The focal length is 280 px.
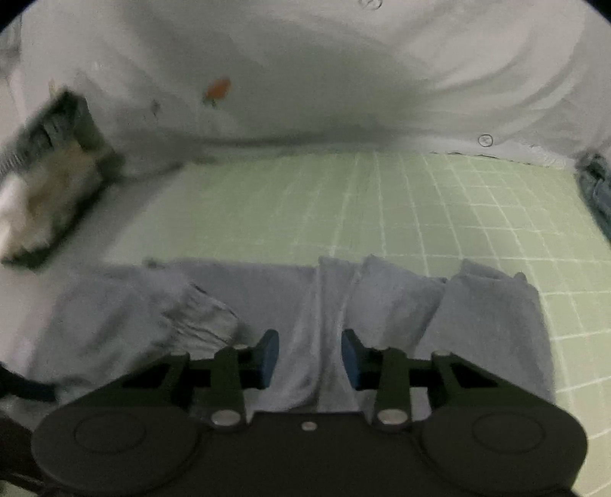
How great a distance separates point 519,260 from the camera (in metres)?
0.229

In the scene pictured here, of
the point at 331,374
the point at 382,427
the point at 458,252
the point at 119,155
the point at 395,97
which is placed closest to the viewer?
the point at 382,427

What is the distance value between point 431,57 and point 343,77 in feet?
0.430

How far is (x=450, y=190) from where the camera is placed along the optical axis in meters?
0.322

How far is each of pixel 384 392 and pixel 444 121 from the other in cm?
44.8

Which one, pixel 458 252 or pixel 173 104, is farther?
pixel 173 104

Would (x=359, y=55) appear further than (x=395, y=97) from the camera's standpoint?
No

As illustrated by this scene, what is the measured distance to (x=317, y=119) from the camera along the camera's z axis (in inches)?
15.73

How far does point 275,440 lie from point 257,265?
22.1 centimetres

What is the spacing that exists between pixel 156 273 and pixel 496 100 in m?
0.504

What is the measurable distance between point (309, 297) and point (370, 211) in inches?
5.26

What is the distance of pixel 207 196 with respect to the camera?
37.1 centimetres

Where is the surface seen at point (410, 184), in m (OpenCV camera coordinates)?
(0.126, -0.103, 0.338)

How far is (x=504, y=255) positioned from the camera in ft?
0.773

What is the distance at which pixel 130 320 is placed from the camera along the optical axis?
0.192 metres

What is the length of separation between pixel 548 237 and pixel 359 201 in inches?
9.30

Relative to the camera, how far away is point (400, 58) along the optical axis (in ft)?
0.984

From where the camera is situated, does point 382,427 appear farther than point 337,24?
No

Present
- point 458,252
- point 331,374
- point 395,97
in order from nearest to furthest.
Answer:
point 331,374, point 458,252, point 395,97

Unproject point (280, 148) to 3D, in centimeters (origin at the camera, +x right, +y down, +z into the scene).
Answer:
(-5.2, -19.3, 44.4)

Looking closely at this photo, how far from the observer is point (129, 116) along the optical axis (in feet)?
1.257

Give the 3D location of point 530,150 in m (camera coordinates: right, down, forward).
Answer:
(0.394, -0.207, 0.369)

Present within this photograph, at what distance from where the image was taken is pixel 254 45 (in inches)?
11.63
